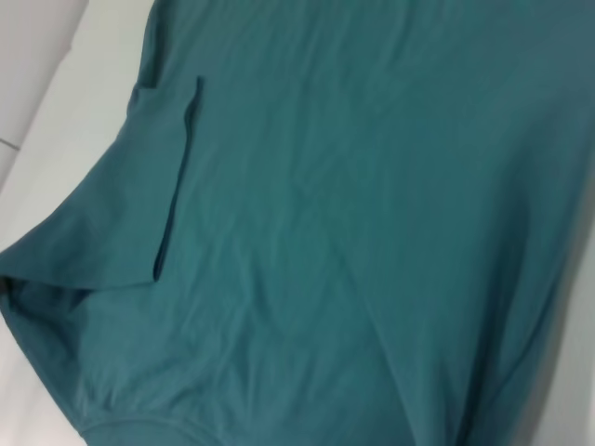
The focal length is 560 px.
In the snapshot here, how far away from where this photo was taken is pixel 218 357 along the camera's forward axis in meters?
0.321

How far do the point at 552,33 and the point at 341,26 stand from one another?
0.153 meters

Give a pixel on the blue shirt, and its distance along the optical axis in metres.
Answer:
[372,223], 0.284 metres

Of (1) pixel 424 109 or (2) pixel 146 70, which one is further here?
(2) pixel 146 70

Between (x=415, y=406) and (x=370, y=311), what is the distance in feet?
0.158

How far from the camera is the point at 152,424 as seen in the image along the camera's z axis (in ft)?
1.118

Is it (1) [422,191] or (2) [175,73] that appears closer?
(1) [422,191]

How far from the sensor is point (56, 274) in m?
0.467

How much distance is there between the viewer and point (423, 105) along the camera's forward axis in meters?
0.293

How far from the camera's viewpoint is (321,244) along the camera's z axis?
303mm

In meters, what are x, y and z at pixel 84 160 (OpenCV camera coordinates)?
(-0.231, -0.069, 0.600)

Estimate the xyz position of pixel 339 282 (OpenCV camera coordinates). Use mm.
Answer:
(19, 29, 284)

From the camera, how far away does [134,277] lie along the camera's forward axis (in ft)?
1.383

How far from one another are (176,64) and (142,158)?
10.1cm

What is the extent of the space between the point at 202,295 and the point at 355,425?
14.6 cm

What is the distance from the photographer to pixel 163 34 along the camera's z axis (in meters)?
0.573

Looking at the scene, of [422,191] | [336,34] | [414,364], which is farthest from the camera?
[336,34]

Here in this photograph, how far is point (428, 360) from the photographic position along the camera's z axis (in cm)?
23.3
